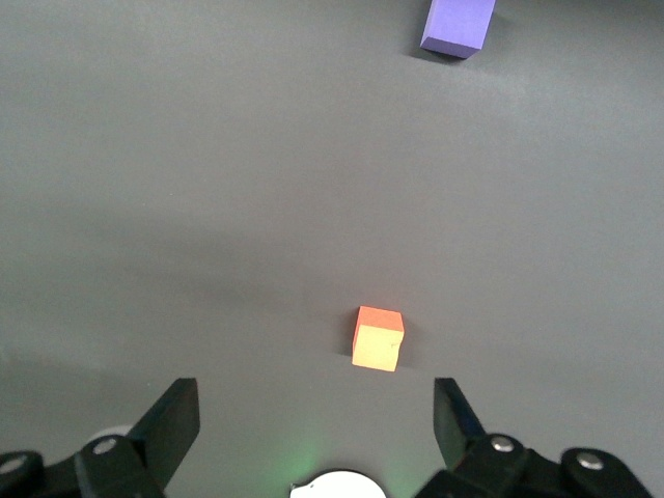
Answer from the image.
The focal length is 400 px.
Distance of pixel (118, 365) from the lens?
639 millimeters
What's the camera's distance to pixel (340, 82)?
511 millimeters
Is pixel (261, 383) more in the foreground than pixel (111, 105)? Return a boolean.
false
